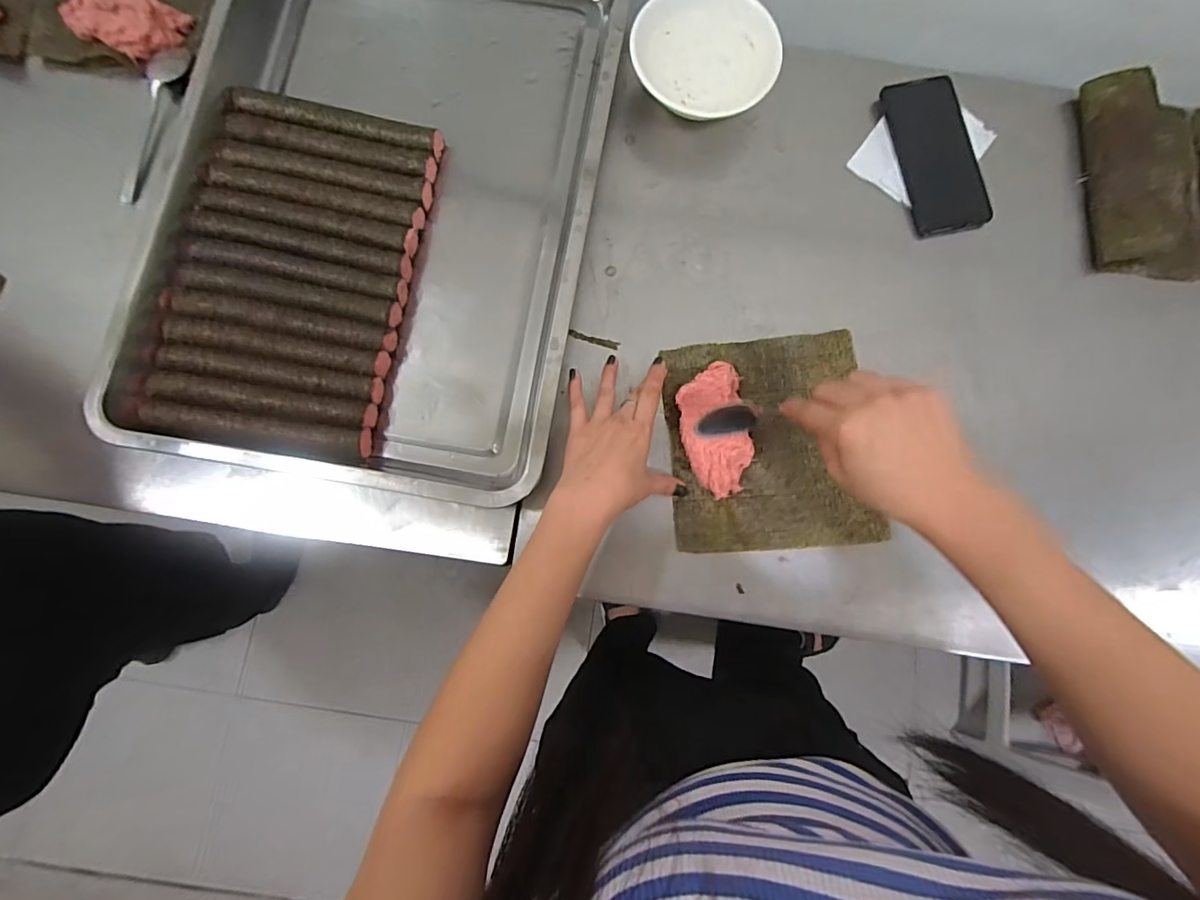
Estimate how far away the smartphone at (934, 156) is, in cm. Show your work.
Opposite edges: (911, 80), (955, 233)
True span across the line of sight ≈ 16.5 cm
Span in the image = sqrt((955 - 911)^2 + (233 - 80)^2) = 159 px
Focal length ≈ 510 px
Distance = focal length * true span / span in the image = 510 * 16.5 / 159 = 52.9 cm
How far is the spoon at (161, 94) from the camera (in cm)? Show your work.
Opposite edges: (182, 47), (120, 202)
True span across the line of sight ≈ 16.7 cm
Span in the image = sqrt((182 - 120)^2 + (202 - 47)^2) = 167 px
Distance = focal length * true span / span in the image = 510 * 16.7 / 167 = 51.0 cm
